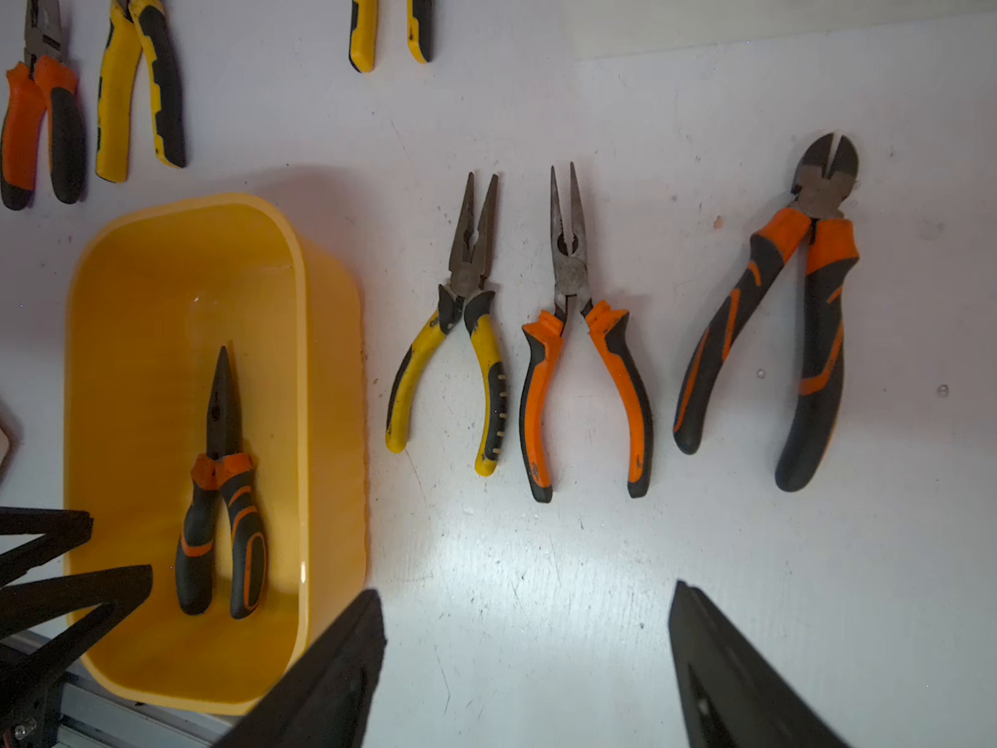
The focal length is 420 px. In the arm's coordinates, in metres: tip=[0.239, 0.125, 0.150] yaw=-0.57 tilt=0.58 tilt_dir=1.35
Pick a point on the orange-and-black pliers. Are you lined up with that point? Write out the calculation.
Orange-and-black pliers: at (809, 219)
Where the gripper would land: (597, 492)
Offset right in the image ≈ 0.104 m
Offset up in the image ≈ 0.129 m
Image right, in the arm's axes = (cos(yaw), sin(yaw)) = (cos(-0.57), sin(-0.57)) = (0.842, -0.540)
Image up, in the arm's axes = (-sin(yaw), cos(yaw)) = (0.540, 0.842)
Move = offset right × image right + offset up × image up = 0.104 × (0.842, -0.540) + 0.129 × (0.540, 0.842) = (0.157, 0.052) m
Goal = tip + move = (0.239, 0.125) + (0.157, 0.052) = (0.396, 0.177) m
Length of the move = √(0.157² + 0.052²) = 0.165 m
Lined up (within 0.02 m)? 0.165 ≥ 0.02, so no
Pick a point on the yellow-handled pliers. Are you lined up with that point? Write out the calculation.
Yellow-handled pliers: at (464, 300)
Where the gripper would land: (597, 492)
Offset right in the image ≈ -0.077 m
Offset up in the image ≈ 0.103 m
Image right, in the arm's axes = (cos(yaw), sin(yaw)) = (cos(-0.57), sin(-0.57)) = (0.842, -0.540)
Image up, in the arm's axes = (-sin(yaw), cos(yaw)) = (0.540, 0.842)
Move = offset right × image right + offset up × image up = -0.077 × (0.842, -0.540) + 0.103 × (0.540, 0.842) = (-0.009, 0.128) m
Goal = tip + move = (0.239, 0.125) + (-0.009, 0.128) = (0.230, 0.253) m
Length of the move = √((-0.009)² + 0.128²) = 0.128 m
Lined up (within 0.02 m)? 0.128 ≥ 0.02, so no
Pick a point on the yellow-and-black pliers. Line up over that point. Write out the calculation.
Yellow-and-black pliers: at (419, 35)
Where the gripper would land: (597, 492)
Offset right in the image ≈ -0.107 m
Offset up in the image ≈ 0.257 m
Image right, in the arm's axes = (cos(yaw), sin(yaw)) = (cos(-0.57), sin(-0.57)) = (0.842, -0.540)
Image up, in the arm's axes = (-sin(yaw), cos(yaw)) = (0.540, 0.842)
Move = offset right × image right + offset up × image up = -0.107 × (0.842, -0.540) + 0.257 × (0.540, 0.842) = (0.049, 0.274) m
Goal = tip + move = (0.239, 0.125) + (0.049, 0.274) = (0.288, 0.399) m
Length of the move = √(0.049² + 0.274²) = 0.278 m
Lined up already (within 0.02 m)? 0.278 ≥ 0.02, so no
